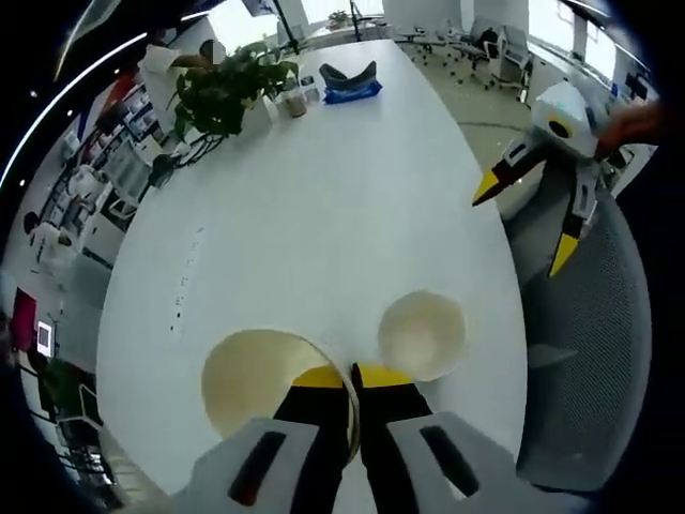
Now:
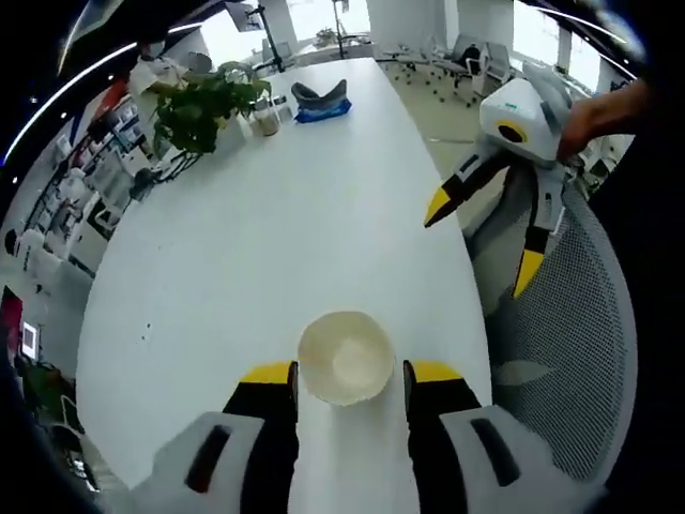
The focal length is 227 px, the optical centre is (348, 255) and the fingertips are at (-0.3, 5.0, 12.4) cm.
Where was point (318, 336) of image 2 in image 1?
[399, 316]
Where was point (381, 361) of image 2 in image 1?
[455, 339]
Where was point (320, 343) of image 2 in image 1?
[400, 322]
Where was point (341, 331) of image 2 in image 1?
[422, 310]
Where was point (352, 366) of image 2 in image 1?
[427, 345]
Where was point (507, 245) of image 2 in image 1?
[544, 230]
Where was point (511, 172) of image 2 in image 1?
[549, 164]
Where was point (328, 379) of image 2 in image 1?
[403, 358]
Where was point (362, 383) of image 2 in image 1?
[436, 363]
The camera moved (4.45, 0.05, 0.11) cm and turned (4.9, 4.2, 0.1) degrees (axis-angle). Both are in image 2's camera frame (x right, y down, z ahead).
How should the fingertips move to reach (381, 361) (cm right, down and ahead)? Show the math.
Same point in image 1: (455, 339)
Lens distortion: too large to triangulate
Depth ≈ 16.2 cm
Right of the camera ≈ 2.6 cm
Down from the camera ≈ 8.3 cm
From the fingertips = (right, down, depth) - fingertips = (2.6, 8.3, 16.2) - (-0.3, 5.0, 12.4) = (2.9, 3.3, 3.8) cm
If I closed now, would that point be between the fingertips? no
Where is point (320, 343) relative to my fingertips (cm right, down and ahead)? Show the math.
Same point in image 1: (400, 322)
Lens distortion: too large to triangulate
Depth ≈ 16.9 cm
Right of the camera ≈ -2.2 cm
Down from the camera ≈ 6.9 cm
From the fingertips = (right, down, depth) - fingertips = (-2.2, 6.9, 16.9) - (-0.3, 5.0, 12.4) = (-1.9, 1.9, 4.5) cm
If I closed now, would that point be between the fingertips? no
